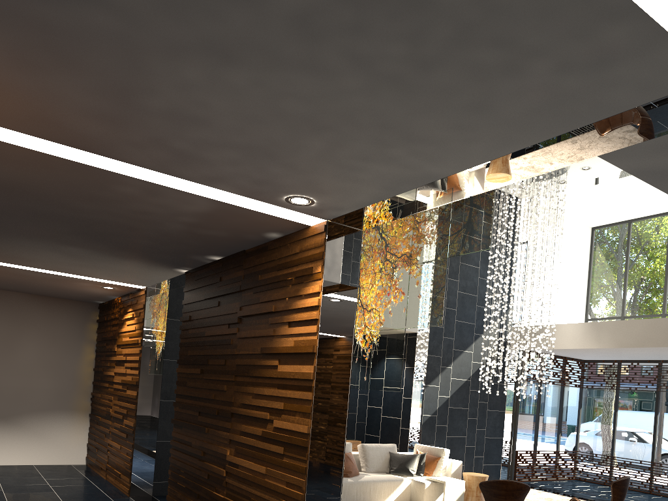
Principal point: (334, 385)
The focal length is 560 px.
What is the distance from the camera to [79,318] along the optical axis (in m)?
9.62

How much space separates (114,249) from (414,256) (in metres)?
2.84

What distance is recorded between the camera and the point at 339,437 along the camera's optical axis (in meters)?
4.04

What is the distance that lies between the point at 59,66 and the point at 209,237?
245 cm

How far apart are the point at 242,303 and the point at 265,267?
46 centimetres

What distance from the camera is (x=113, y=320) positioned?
8.89 meters

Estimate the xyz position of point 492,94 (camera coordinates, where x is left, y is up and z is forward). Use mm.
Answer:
(-606, 1114, 2155)

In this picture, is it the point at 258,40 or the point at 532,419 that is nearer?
the point at 258,40

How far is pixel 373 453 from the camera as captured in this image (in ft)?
28.2

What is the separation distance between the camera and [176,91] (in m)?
2.32

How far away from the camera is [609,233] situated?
12893 mm

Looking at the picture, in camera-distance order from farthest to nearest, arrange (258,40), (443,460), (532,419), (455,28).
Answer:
(532,419) > (443,460) > (258,40) > (455,28)

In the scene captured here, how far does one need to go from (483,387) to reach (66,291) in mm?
7340

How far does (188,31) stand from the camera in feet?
6.27

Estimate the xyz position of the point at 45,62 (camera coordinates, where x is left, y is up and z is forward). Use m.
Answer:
(1.11, 1.25, 2.18)

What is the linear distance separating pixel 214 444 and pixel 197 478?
1.68 ft

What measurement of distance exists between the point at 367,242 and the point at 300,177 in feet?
8.13

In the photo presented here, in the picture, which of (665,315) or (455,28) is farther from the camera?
(665,315)

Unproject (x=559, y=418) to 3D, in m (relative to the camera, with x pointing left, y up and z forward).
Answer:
(-5.11, -0.74, 12.75)

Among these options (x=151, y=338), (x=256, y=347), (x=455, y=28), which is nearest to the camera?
(x=455, y=28)

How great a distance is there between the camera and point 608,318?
1275 centimetres

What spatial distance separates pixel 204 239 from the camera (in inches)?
185
